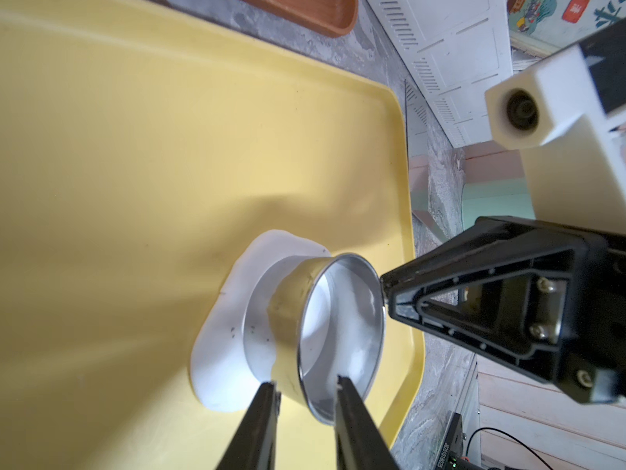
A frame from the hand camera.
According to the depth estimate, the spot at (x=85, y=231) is 7.7 centimetres from the camera.
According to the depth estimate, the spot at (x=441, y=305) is 14.7 centimetres from the camera.
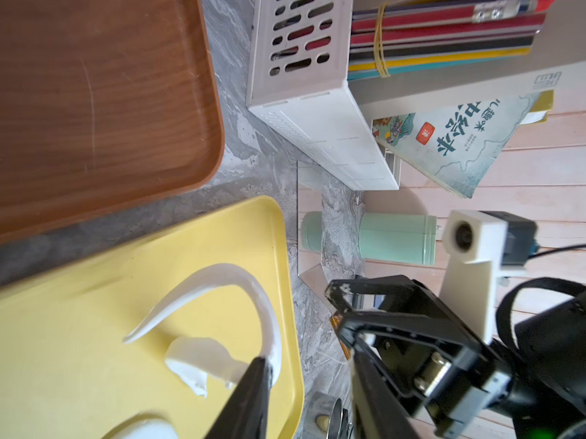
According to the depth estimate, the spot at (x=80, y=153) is 12.0 centimetres from the camera.
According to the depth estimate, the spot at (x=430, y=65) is 16.4 centimetres from the camera.
